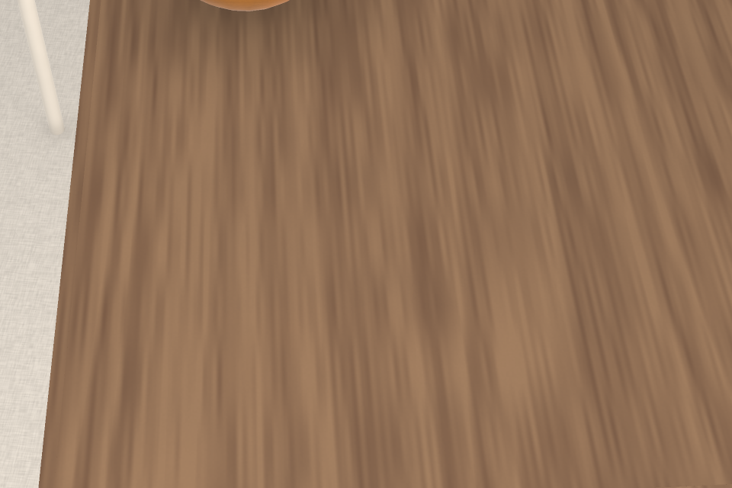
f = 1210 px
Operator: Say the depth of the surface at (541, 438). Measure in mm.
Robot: ~334 mm
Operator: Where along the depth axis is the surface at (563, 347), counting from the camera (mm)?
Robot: ~353 mm
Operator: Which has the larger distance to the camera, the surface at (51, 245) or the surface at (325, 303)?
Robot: The surface at (51, 245)
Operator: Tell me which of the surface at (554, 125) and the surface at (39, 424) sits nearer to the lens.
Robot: The surface at (554, 125)
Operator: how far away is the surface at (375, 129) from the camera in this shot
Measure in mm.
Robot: ~404 mm
